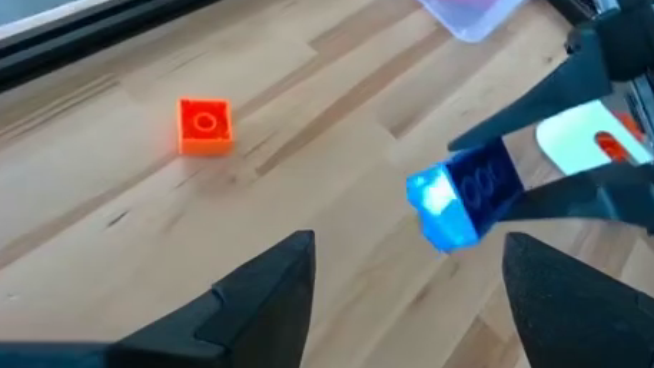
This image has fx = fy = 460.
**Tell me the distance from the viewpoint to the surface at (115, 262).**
27.9 centimetres

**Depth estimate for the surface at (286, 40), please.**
38.7 centimetres

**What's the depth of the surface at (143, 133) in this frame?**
31.6 centimetres

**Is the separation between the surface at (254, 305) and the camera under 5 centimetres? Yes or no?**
No

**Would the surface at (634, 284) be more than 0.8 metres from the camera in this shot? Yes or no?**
No

